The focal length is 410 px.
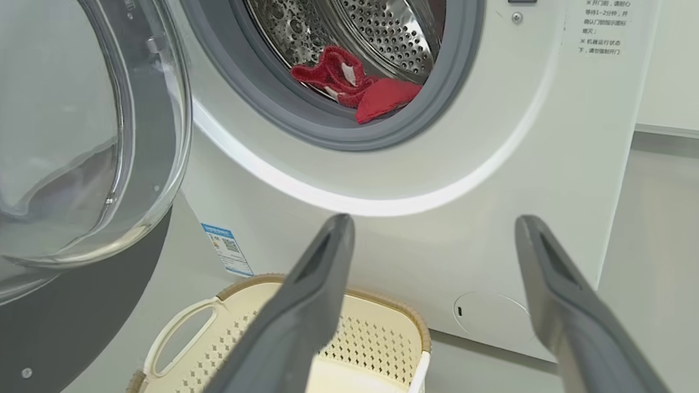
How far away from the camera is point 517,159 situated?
342mm

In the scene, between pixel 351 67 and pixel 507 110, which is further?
pixel 351 67

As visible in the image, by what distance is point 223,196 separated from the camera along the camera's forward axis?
60.0 cm

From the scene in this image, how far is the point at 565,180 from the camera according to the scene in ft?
1.084

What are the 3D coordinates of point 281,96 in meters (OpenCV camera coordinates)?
(-0.076, -0.115, 0.495)

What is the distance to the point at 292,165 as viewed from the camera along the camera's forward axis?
1.714 feet

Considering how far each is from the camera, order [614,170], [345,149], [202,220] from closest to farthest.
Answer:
[614,170], [345,149], [202,220]

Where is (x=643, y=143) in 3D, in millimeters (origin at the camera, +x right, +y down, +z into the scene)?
(678, -123, 859)

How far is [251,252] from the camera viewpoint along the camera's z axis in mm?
657

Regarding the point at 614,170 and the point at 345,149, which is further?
the point at 345,149

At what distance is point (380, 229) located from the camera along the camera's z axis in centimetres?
48.4

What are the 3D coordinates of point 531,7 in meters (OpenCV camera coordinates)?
(0.133, -0.140, 0.284)

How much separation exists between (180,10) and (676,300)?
0.745m

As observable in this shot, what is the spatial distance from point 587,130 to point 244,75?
36.1 cm

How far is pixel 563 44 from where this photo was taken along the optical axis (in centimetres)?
27.0

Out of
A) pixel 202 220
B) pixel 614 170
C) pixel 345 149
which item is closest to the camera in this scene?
pixel 614 170

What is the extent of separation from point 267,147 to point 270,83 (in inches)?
3.02

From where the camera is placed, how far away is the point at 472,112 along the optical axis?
358 millimetres

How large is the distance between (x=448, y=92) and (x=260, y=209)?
12.62 inches

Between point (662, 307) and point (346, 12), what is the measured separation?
2.248ft

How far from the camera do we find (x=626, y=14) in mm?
241

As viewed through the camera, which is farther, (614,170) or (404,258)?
(404,258)

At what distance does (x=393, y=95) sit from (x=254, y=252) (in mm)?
332
